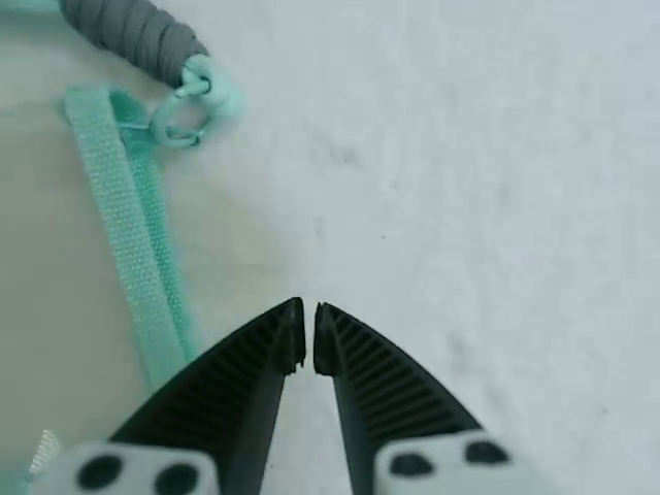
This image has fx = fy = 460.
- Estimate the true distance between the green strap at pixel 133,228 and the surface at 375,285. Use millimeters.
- My estimate is 80 mm.
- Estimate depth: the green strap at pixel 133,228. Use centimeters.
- Roughly 14 cm.
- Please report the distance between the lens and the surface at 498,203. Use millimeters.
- It's roughly 157 mm from the lens.
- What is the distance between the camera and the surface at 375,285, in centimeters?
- 16 cm or so.
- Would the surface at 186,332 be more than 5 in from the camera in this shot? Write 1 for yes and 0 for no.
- 1
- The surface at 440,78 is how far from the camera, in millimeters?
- 151 mm from the camera.
